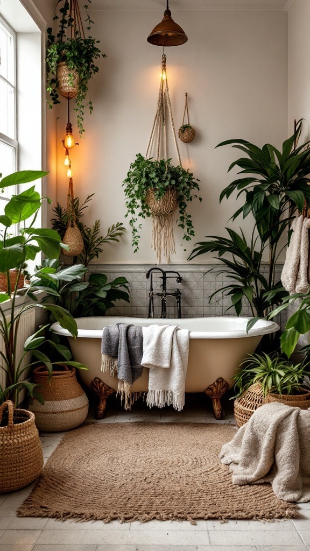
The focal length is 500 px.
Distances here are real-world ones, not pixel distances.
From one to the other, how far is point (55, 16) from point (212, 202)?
2.01 metres

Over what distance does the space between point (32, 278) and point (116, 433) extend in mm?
1323

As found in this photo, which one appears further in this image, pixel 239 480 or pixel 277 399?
pixel 277 399

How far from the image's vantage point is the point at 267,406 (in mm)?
2740

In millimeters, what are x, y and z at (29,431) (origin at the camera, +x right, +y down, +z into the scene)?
(-626, 782, 2523)

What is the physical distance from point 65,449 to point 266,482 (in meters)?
1.18

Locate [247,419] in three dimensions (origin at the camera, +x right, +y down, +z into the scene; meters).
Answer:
(0.58, 0.91, 3.17)

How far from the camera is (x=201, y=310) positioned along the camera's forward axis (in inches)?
173

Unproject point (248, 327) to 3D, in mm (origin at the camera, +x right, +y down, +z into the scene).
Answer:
(619, 344, 3344)

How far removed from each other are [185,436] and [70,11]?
3.43 m

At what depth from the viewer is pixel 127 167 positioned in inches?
173

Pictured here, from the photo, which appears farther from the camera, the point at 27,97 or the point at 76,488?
the point at 27,97

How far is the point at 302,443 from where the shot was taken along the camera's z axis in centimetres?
254

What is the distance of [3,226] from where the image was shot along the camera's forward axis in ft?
11.4

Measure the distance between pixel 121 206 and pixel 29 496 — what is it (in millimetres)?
2607

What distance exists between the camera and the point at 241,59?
4.35m

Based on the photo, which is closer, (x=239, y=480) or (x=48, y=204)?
(x=239, y=480)

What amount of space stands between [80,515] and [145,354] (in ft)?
4.25

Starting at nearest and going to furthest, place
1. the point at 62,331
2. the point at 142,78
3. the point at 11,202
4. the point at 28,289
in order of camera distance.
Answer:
the point at 11,202
the point at 28,289
the point at 62,331
the point at 142,78

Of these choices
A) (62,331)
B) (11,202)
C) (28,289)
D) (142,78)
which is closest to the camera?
(11,202)

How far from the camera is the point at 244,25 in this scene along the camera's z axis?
4.34 meters

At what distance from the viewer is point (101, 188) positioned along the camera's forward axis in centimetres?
440

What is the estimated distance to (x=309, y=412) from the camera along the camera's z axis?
2.57 m
